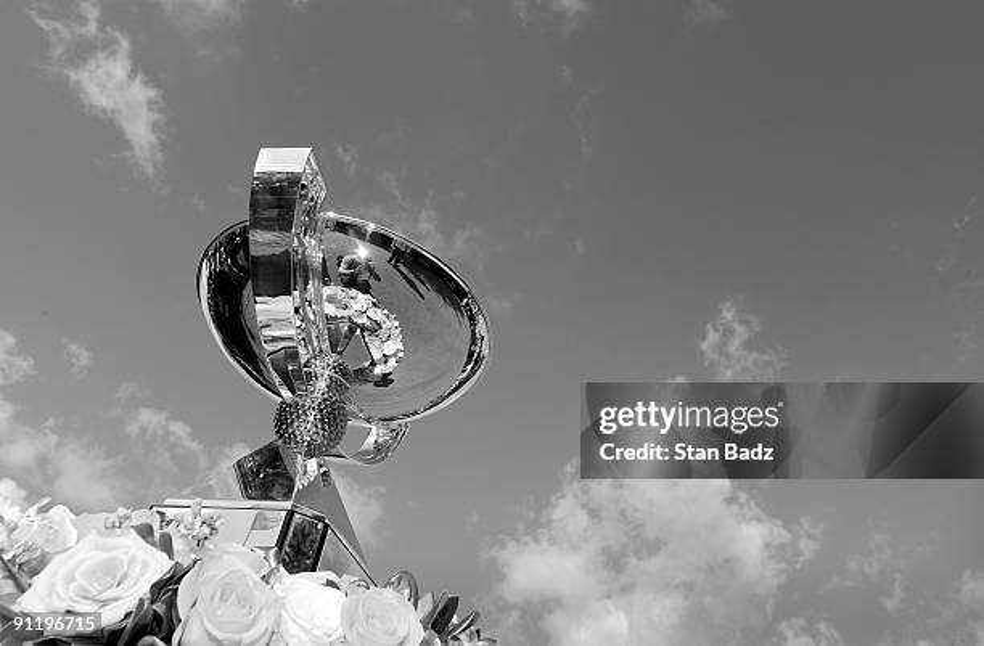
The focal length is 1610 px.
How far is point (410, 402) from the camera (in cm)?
167.3
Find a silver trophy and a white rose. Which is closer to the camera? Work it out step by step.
Silver trophy: at (328, 354), depth: about 157.1 cm
White rose: at (97, 577), depth: about 112.0 cm
Comparison: 112.0 < 157.1
Closer to the camera: white rose
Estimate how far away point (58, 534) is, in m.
1.181
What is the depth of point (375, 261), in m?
1.559
